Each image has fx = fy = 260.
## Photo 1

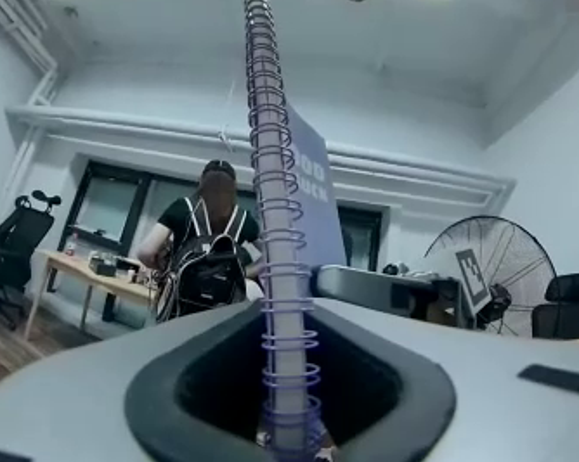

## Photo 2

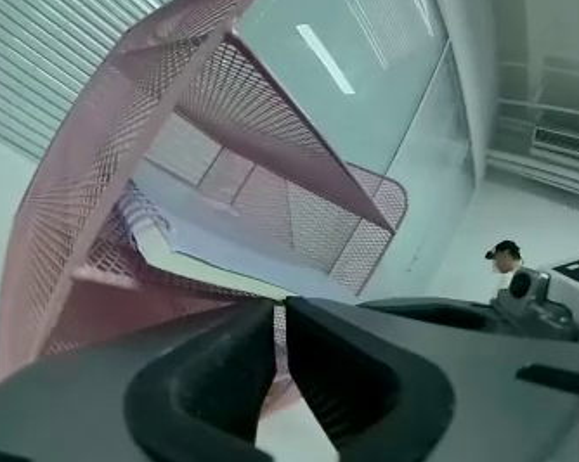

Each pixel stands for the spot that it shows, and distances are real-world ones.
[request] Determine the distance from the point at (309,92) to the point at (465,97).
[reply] About 149 centimetres apart.
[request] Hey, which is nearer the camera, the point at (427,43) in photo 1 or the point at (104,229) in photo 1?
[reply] Looks like the point at (427,43) in photo 1.
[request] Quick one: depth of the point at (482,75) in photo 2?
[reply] Estimated at 161 centimetres.
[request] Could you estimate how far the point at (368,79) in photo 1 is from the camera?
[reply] It's 242 centimetres away.
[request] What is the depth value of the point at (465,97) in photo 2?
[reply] 150 centimetres or so.
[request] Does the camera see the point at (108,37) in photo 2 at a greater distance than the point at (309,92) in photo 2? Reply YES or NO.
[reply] NO
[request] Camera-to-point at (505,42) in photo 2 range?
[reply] Estimated at 161 centimetres.
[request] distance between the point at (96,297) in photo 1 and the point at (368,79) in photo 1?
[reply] Roughly 375 centimetres in a straight line.
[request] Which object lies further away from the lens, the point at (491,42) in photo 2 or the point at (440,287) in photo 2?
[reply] Farther: the point at (440,287) in photo 2
